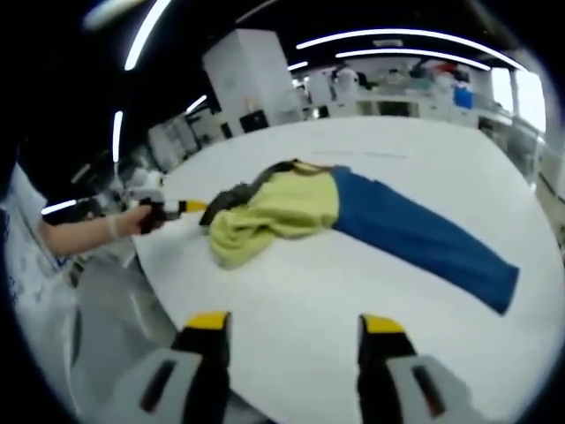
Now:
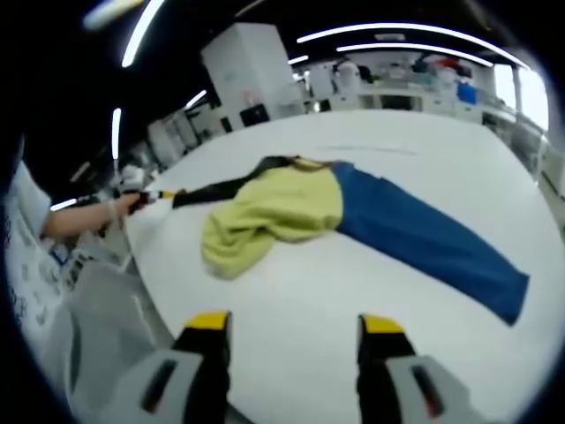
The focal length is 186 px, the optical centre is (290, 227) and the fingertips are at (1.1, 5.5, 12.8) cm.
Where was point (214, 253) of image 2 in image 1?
[218, 247]
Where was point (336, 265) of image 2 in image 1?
[332, 259]
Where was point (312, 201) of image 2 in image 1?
[310, 202]
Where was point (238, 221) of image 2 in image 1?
[243, 220]
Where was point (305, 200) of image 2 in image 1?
[305, 201]
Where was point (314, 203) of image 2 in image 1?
[313, 204]
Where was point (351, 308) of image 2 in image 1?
[348, 304]
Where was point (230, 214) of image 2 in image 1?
[234, 212]
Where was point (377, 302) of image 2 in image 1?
[372, 298]
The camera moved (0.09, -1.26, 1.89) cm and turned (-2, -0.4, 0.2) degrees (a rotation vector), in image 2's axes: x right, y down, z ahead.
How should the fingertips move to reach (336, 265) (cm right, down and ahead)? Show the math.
In image 1: (332, 259)
Lens distortion: small
With the camera's turn undone = (332, 259) rotated by (2, 0.4, -0.2) degrees = (333, 252)
Shift in y = 252 - 265 = -13 px
Pixels from centre = 252 - 227 = 25 px
Depth = (focal length · move down - pixels from centre · move ahead) / shift = (186 · (-1.26) - 25 · 1.89) / (-13) = (-234.36 - 47.25) / (-13) = -281.61 / (-13) = 21.7 cm
Right of the camera ≈ 5.6 cm
Down from the camera ≈ 4.6 cm
Offset = (right, down, depth) - fingertips = (5.6, 4.6, 21.7) - (1.1, 5.5, 12.8) = (4.5, -0.9, 8.9) cm
Would the fingertips close on that exact spot? no
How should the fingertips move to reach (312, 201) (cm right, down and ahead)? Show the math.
In image 1: (310, 202)
Lens distortion: small
With the camera's turn undone = (310, 202) rotated by (2, 0.4, -0.2) degrees = (311, 195)
Shift in y = 195 - 201 = -6 px, too small to triangulate
Depth ≈ 31.0 cm
Right of the camera = (x - centre x) · depth / focal length = (312 - 290) · 31.0 / 186 = 3.7 cm
Down from the camera = (y - centre y) · depth / focal length = (201 - 227) · 31.0 / 186 = -4.3 cm
Offset = (right, down, depth) - fingertips = (3.7, -4.3, 31.0) - (1.1, 5.5, 12.8) = (2.6, -9.8, 18.2) cm
Would the fingertips close on that exact spot? no
